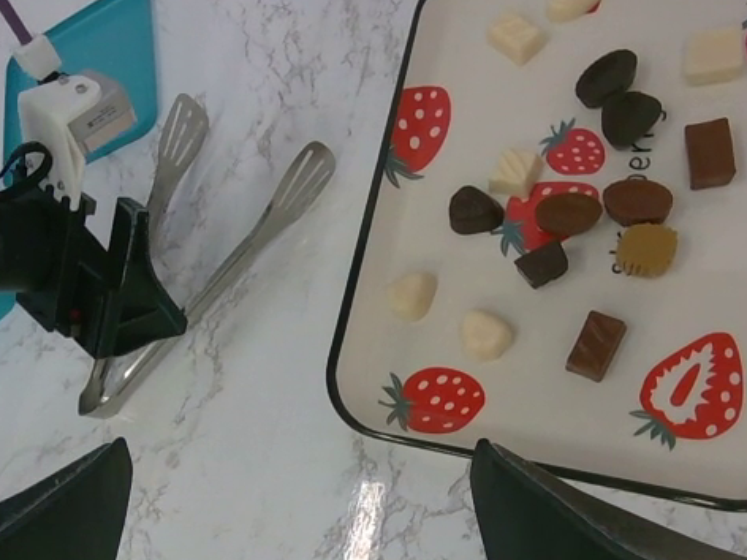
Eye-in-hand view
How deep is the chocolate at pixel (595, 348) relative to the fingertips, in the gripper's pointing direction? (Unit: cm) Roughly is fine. 15 cm
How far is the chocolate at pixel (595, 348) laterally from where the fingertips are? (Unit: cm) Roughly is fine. right 16 cm
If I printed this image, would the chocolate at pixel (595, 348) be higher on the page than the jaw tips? yes
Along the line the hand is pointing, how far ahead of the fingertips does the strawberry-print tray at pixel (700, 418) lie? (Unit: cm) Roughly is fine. 11 cm
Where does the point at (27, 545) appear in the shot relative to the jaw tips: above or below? below
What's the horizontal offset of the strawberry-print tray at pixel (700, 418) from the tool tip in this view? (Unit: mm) right 208 mm
